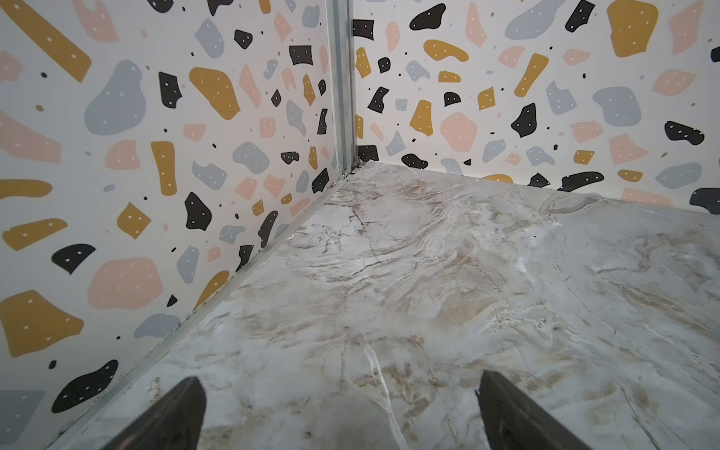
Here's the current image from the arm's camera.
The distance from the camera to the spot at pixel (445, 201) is 40.2 cm.
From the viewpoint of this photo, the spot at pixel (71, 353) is 21.6 cm away.
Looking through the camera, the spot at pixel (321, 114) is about 47.0 cm away.
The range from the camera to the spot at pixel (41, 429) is 20.3 cm.
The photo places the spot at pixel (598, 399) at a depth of 19.5 cm.
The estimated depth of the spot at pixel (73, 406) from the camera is 22.0 cm.
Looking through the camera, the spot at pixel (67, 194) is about 20.1 cm away.
